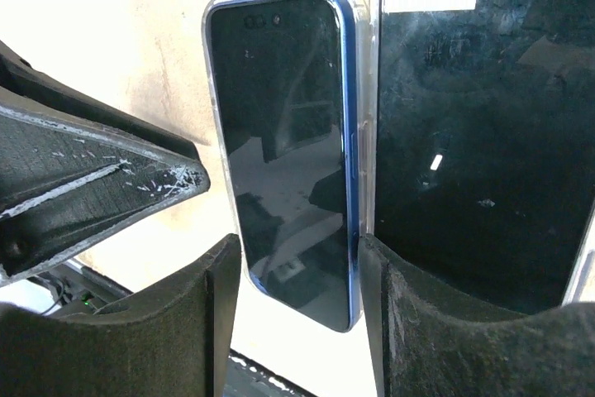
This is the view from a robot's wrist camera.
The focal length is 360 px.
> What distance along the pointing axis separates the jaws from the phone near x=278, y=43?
0.043 m along the approach axis.
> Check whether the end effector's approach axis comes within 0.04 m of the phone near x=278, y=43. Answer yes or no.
No
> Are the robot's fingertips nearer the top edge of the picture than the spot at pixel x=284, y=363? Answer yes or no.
Yes.
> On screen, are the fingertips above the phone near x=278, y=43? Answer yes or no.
No.
